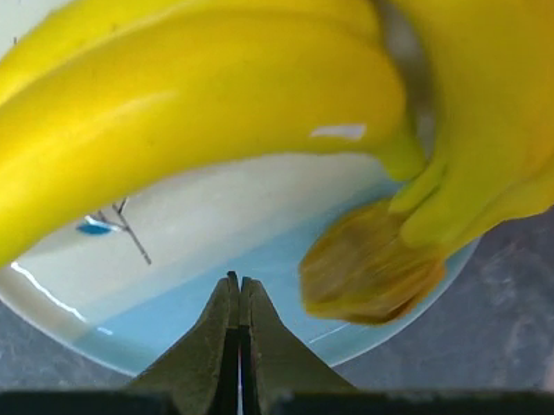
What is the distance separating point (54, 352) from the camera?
0.232 meters

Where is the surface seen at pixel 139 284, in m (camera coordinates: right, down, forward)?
(-0.055, 0.031, 0.213)

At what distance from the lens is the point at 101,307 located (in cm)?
21.6

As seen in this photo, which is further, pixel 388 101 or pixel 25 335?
pixel 25 335

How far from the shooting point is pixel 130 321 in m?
0.219

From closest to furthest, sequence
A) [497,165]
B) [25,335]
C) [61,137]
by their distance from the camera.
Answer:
[61,137] < [497,165] < [25,335]

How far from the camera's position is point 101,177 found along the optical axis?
0.419 feet

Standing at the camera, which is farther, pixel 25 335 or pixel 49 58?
pixel 25 335

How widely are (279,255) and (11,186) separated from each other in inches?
4.35

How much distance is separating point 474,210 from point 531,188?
1.6cm

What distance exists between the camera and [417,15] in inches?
5.15

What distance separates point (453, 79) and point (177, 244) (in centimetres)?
11.7

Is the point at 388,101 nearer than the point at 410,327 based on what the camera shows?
Yes

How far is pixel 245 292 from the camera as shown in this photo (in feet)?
0.431

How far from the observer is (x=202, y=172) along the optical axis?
19.7 centimetres

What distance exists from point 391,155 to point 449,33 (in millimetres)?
40

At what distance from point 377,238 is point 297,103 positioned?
6.1cm

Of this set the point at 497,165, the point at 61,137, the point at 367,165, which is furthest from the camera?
the point at 367,165

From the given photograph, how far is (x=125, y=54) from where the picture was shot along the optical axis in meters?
0.123

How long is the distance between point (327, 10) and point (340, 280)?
3.24 inches

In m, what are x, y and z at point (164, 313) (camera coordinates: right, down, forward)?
(-0.046, 0.043, 0.219)

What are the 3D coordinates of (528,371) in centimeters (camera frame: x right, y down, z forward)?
(11.5, 7.5, 25.2)

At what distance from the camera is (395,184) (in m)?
0.203
